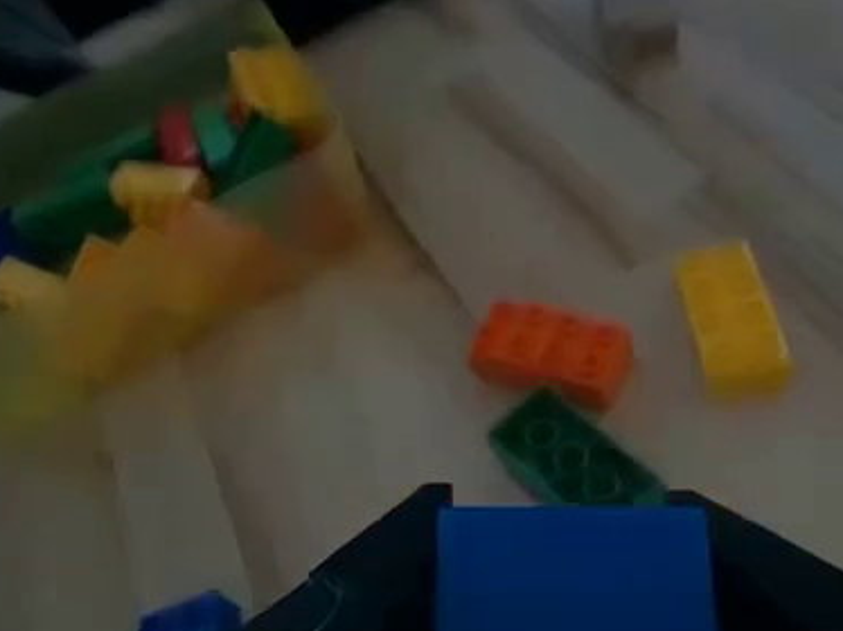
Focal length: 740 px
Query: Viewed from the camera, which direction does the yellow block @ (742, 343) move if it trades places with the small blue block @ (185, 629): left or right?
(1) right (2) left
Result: (2)
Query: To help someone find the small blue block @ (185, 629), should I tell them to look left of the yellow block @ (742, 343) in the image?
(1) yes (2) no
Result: (1)
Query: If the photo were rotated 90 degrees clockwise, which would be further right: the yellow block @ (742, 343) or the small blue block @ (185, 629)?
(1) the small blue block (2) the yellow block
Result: (2)
